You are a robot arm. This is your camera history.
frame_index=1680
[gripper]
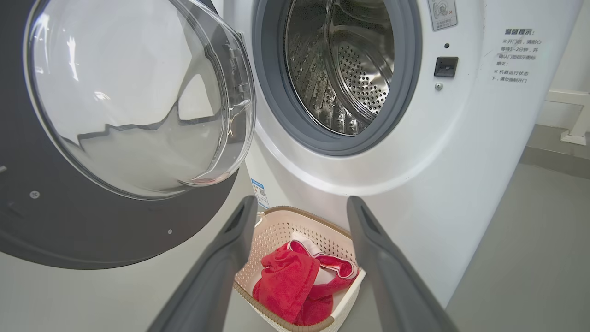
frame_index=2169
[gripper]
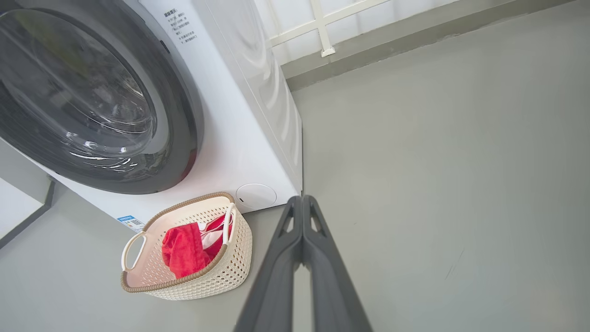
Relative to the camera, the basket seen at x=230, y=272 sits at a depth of 17.8 in.
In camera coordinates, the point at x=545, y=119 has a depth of 19.2 in.
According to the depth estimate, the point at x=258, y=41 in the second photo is 21.9 in from the camera.
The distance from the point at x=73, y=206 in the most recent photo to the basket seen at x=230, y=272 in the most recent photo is 50.1 in.
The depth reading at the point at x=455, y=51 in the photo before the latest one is 9.1 in.
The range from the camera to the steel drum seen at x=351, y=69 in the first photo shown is 25.2 in.
